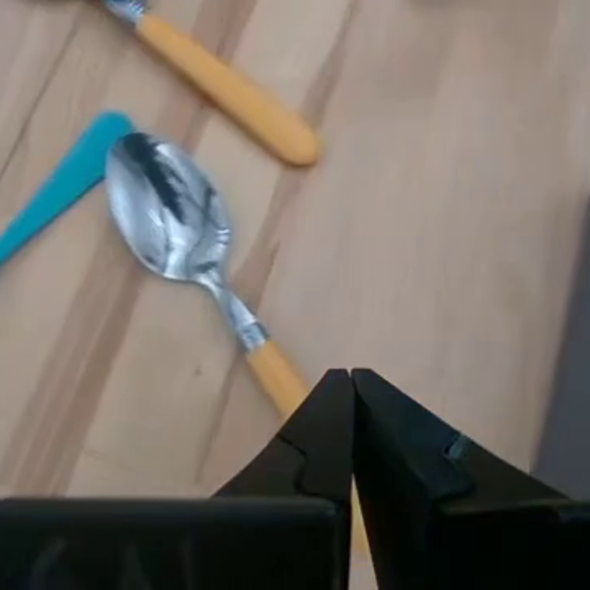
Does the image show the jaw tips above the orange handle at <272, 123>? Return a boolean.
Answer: false
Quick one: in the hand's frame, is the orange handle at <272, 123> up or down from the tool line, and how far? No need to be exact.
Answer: up: 0.05 m
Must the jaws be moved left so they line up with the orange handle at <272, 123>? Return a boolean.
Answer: true
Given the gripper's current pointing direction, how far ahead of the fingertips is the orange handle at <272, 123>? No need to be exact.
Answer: 0.14 m
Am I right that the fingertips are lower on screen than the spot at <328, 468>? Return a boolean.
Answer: false
